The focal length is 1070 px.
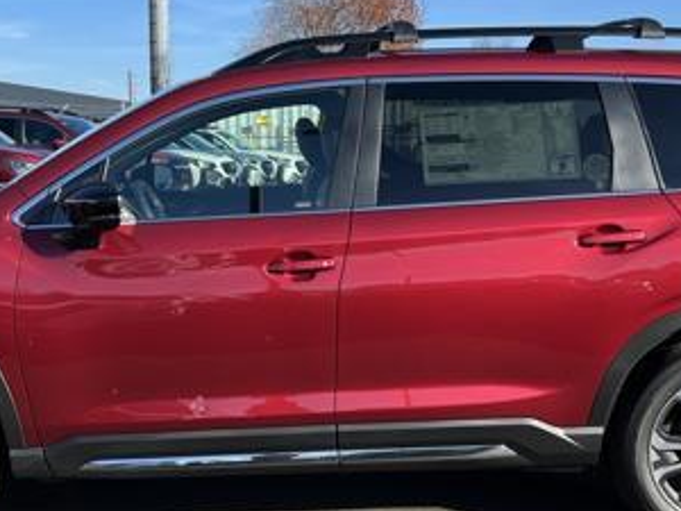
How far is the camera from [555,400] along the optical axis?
13.2 ft

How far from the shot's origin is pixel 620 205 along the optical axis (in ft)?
13.1

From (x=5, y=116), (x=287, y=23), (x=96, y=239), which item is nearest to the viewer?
(x=96, y=239)

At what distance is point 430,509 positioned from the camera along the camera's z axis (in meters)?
4.50

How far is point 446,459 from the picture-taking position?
3.98 metres

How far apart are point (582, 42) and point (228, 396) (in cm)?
197

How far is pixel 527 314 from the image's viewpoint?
3.91m

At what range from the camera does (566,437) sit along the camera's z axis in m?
4.03

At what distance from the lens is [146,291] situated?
3807mm

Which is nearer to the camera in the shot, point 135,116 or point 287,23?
point 135,116

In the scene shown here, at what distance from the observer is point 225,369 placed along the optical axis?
386 cm

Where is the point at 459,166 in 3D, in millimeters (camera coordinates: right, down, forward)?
(444, -330, 4039)

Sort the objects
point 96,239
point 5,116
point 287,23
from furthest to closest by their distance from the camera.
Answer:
point 287,23
point 5,116
point 96,239

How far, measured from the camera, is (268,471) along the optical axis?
3.97 m

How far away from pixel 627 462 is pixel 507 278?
34.7 inches

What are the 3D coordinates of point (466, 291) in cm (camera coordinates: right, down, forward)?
(45, 13, 387)

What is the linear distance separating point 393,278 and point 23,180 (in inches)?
56.5

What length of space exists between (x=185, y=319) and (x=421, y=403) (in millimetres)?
920

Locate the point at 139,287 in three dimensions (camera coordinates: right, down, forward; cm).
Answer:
(-72, 11, 381)

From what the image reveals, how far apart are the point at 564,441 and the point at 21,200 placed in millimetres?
2216

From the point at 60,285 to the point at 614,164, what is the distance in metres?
2.10

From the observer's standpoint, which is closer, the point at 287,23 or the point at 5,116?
the point at 5,116
